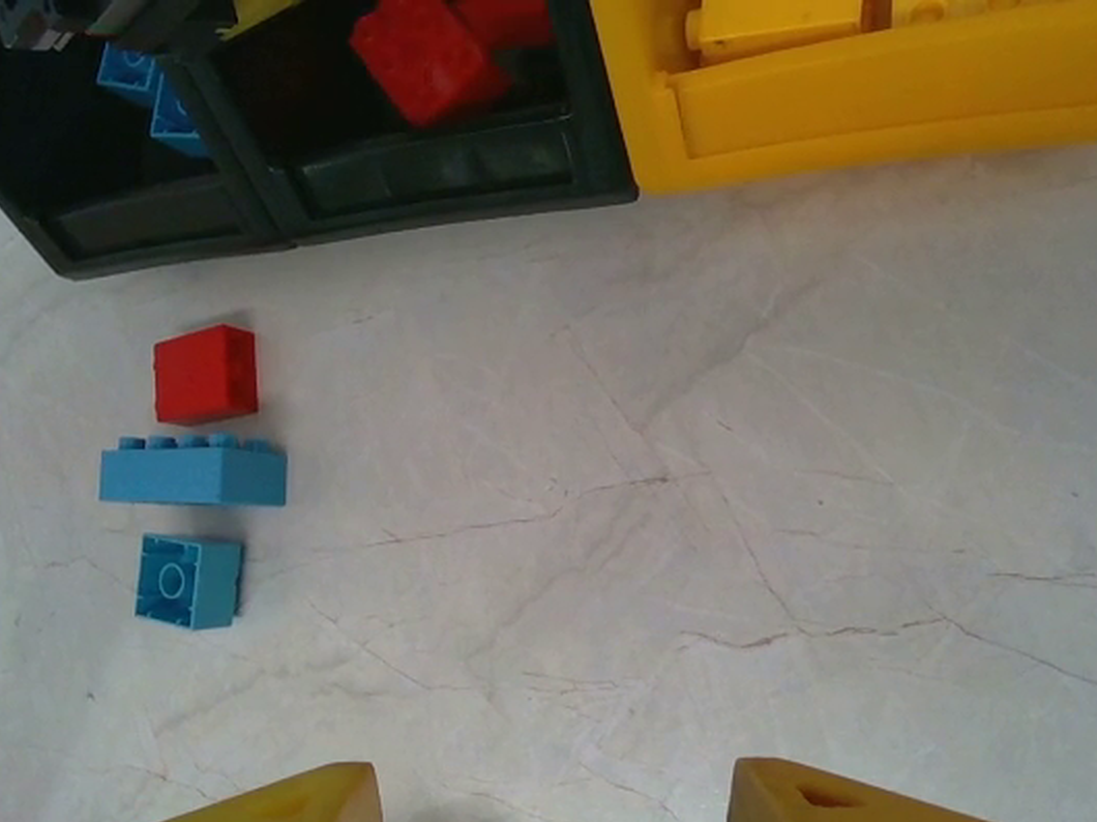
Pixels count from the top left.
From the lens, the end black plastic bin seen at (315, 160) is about twenty-four centimetres away.
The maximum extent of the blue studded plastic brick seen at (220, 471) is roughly seven centimetres.
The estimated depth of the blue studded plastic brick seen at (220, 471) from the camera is twenty-eight centimetres.
